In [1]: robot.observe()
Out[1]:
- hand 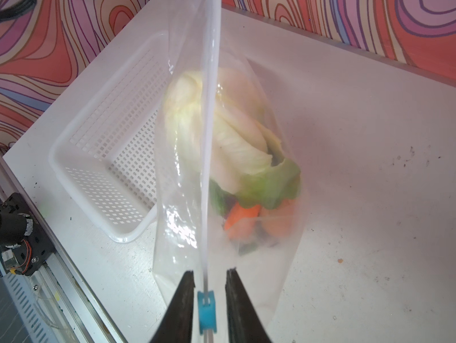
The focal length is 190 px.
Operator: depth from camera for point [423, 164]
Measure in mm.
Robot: Approx. 363 millimetres
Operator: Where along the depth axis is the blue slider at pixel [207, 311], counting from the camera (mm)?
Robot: Approx. 72 millimetres
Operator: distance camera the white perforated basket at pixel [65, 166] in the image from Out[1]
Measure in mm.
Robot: Approx. 333 millimetres
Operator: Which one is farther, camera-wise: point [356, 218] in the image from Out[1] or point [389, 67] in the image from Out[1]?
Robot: Point [389, 67] in the image from Out[1]
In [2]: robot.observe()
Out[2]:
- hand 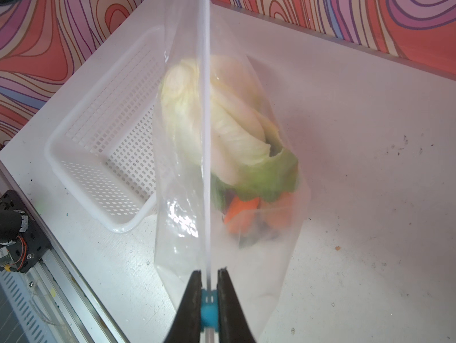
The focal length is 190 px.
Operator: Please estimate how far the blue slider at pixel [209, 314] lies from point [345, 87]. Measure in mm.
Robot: Approx. 486 millimetres
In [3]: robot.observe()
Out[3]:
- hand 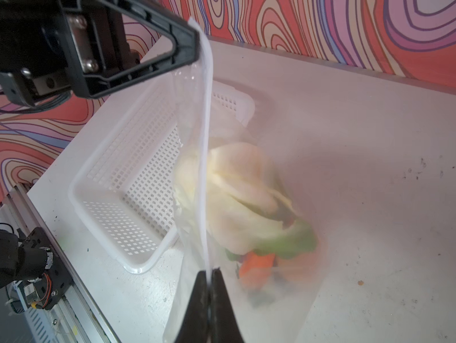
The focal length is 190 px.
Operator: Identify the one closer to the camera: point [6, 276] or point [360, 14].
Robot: Point [6, 276]
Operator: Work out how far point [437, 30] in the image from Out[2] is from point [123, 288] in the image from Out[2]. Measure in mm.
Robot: Approx. 738 millimetres
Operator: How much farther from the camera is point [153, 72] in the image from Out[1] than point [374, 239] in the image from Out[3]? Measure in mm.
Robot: 91 millimetres
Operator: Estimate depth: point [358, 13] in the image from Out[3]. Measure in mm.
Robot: Approx. 421 millimetres
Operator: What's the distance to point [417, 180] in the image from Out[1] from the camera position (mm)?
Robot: Approx. 356 millimetres
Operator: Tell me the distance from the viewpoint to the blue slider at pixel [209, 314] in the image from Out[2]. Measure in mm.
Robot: Approx. 73 millimetres
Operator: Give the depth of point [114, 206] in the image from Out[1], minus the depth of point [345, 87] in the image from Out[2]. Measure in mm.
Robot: -99 millimetres
